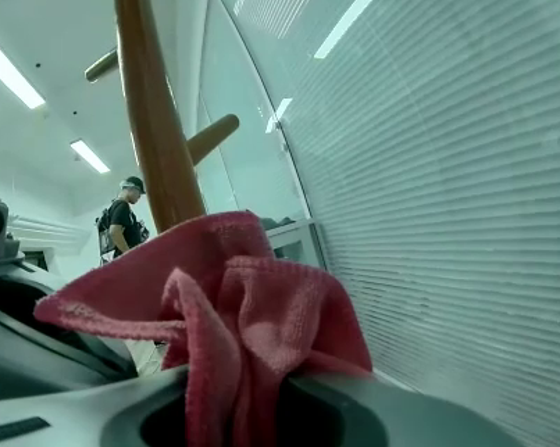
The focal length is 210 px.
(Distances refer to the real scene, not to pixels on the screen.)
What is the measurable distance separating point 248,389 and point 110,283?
0.08 m

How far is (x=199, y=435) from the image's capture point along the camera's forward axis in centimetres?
4.8

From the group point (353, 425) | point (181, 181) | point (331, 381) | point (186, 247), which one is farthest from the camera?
point (181, 181)

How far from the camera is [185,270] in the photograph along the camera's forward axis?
0.09 m

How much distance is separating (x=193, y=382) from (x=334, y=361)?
0.06 meters

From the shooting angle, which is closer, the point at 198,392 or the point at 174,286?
the point at 198,392

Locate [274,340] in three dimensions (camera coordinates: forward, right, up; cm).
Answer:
(7.8, -0.1, -4.8)

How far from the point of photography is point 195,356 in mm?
61

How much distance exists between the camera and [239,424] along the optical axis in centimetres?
6.2

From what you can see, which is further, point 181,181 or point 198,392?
point 181,181

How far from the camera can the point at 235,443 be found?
0.06m

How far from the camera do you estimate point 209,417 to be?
2.08 inches

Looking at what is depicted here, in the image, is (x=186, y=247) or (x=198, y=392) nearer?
(x=198, y=392)

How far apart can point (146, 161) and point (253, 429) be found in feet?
0.53

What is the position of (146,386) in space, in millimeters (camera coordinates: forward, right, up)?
(51, -46, -57)

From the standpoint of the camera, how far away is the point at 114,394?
0.04 metres

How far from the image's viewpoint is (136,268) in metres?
0.08

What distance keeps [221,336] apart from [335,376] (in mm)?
49

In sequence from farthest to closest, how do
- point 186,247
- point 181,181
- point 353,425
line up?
1. point 181,181
2. point 186,247
3. point 353,425

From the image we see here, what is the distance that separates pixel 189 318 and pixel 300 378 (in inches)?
1.98

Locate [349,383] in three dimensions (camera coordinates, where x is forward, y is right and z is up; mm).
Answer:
(64, 28, -58)

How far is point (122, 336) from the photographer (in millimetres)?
64

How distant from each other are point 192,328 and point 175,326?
0.048ft
